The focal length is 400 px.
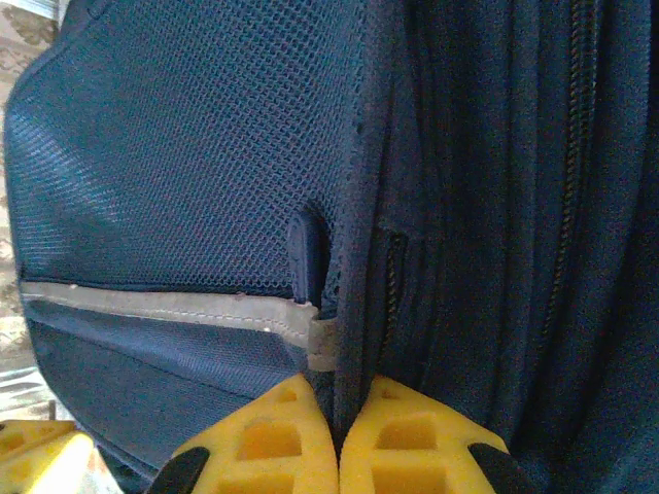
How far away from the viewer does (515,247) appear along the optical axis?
9.6 centimetres

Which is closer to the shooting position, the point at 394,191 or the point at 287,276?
the point at 394,191

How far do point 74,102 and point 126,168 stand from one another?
0.046m

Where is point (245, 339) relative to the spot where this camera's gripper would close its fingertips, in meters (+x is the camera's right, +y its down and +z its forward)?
(-0.026, -0.009, 0.021)

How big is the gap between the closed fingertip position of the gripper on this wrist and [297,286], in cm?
2.8

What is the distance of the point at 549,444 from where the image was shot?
0.370 ft

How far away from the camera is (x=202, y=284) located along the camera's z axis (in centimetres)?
12.2

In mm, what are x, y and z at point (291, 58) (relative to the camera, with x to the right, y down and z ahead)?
(-9, -43, 91)

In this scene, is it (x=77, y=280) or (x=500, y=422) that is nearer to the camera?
(x=500, y=422)

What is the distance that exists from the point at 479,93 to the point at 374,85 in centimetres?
3.3

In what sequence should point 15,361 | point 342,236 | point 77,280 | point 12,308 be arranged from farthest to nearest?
point 12,308, point 15,361, point 77,280, point 342,236

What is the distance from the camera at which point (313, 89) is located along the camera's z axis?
0.286ft

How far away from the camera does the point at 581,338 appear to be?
10.3 cm

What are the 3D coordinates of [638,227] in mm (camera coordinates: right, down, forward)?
(74, -5, 96)

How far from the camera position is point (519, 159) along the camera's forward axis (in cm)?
9.1

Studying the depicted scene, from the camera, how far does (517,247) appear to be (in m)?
0.095

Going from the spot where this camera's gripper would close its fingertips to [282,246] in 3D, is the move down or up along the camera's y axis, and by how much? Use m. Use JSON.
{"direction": "up", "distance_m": 0.036}

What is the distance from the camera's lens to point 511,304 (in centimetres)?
9.8

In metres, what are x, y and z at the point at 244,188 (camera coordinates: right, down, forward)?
(-0.023, -0.015, 0.106)

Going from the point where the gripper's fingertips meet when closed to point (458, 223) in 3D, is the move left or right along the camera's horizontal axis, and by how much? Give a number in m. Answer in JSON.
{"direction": "right", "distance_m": 0.029}

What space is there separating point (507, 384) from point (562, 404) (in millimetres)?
20

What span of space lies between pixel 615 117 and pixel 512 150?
0.026 metres

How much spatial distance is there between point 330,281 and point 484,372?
51 millimetres

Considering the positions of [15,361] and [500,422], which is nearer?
[500,422]

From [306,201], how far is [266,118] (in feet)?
0.080

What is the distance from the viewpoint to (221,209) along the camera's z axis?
0.370ft

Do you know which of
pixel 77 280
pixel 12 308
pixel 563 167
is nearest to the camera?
pixel 563 167
